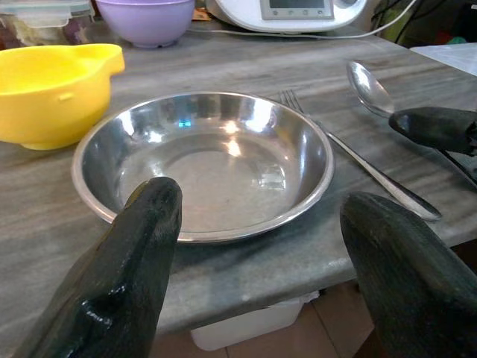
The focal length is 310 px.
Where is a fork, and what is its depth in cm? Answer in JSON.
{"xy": [410, 199], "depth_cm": 20.7}
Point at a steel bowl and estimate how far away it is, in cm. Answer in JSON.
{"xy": [250, 163], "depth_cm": 22.7}
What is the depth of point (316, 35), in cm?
52.9
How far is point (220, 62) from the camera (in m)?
0.41
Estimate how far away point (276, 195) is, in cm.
20.1
